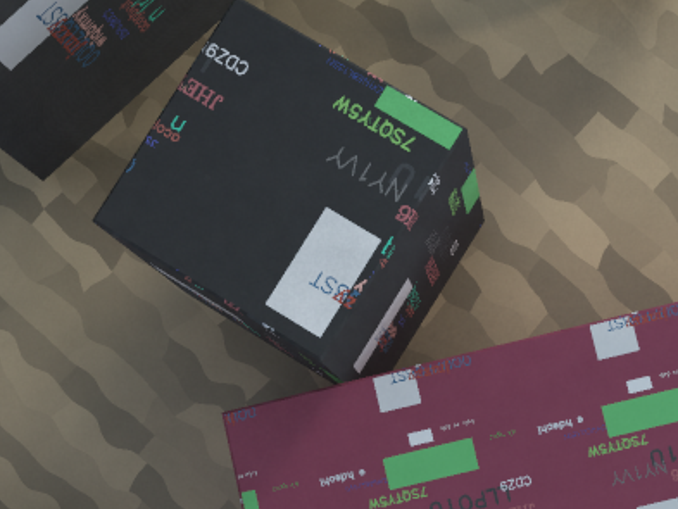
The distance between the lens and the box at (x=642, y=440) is 17.9 inches.
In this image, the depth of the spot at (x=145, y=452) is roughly 21.4 inches.
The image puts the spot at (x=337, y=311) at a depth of 16.8 inches.
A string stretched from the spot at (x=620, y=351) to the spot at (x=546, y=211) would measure 3.7 inches.
